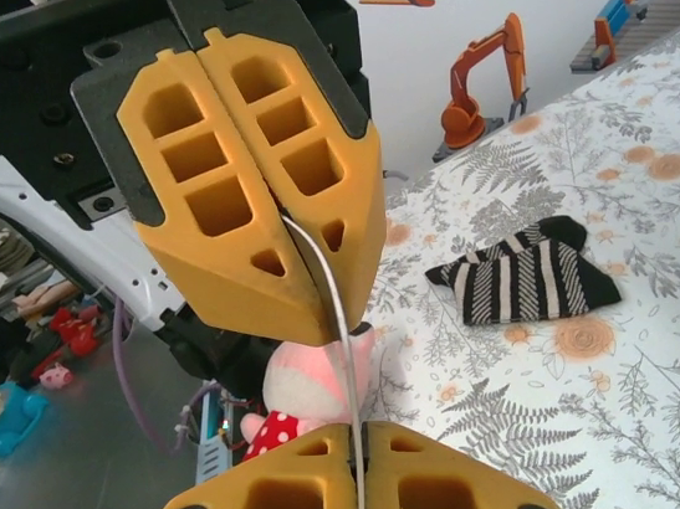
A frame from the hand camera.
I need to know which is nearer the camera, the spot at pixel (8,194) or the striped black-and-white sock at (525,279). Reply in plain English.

The spot at pixel (8,194) is nearer the lens.

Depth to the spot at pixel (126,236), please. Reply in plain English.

Close to 43.9 centimetres.

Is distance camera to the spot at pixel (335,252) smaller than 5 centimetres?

No.

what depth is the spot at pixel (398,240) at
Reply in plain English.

I'd say 62.3 centimetres.

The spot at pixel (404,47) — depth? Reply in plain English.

Approximately 68.6 centimetres.

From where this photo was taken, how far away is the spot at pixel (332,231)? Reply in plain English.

9.8 centimetres, roughly.

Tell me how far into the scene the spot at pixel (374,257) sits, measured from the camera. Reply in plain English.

It's about 10.6 centimetres away.

